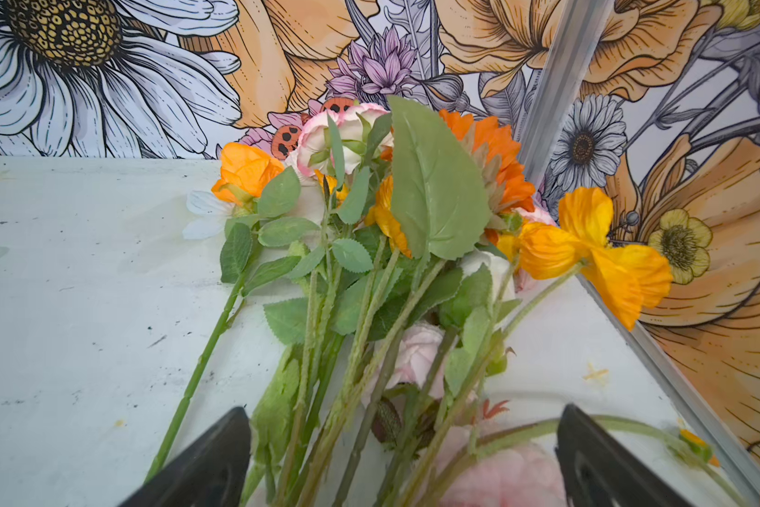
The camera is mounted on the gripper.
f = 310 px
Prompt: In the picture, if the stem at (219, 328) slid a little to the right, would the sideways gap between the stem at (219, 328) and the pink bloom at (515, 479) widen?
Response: no

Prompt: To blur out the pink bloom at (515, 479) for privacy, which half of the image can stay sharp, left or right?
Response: left

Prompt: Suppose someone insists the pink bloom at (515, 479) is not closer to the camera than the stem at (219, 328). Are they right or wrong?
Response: wrong

